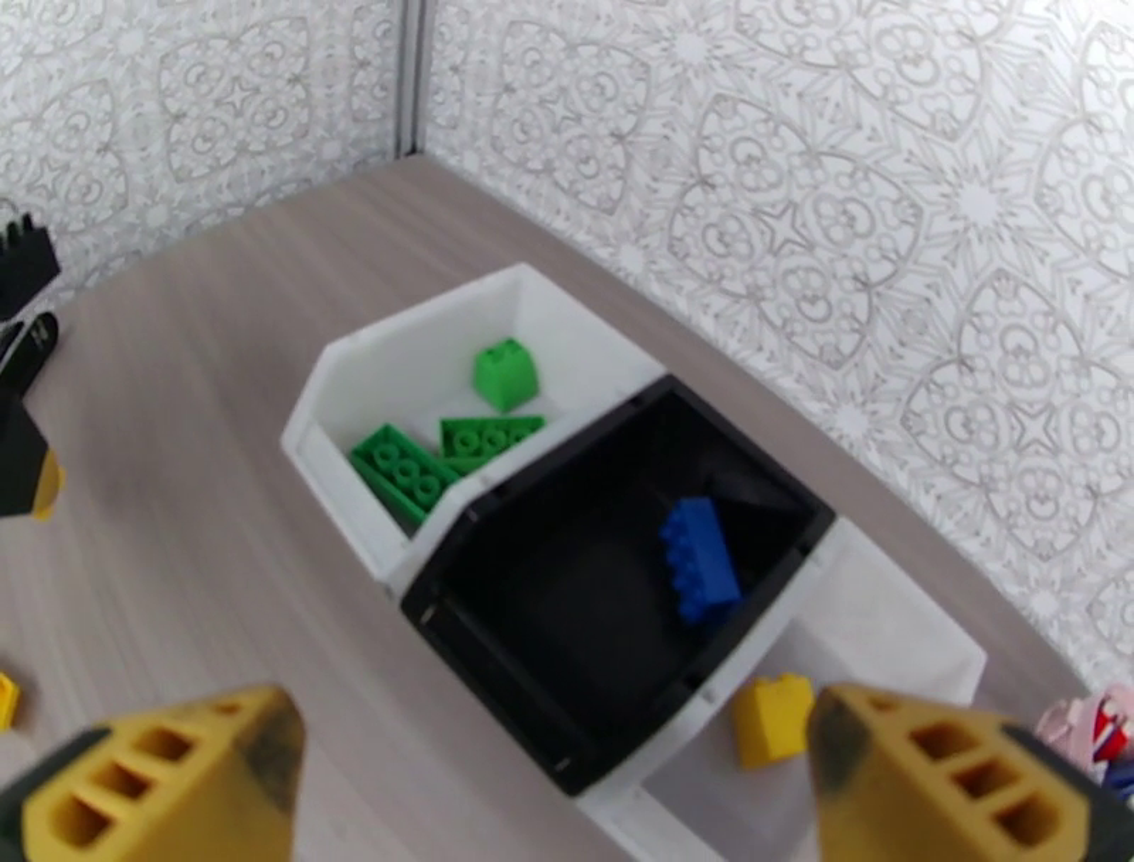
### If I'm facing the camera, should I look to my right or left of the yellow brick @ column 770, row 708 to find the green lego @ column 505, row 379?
Right

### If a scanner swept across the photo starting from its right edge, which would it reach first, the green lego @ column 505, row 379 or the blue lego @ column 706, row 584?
The blue lego

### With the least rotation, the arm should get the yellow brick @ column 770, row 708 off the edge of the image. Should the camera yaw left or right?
Left

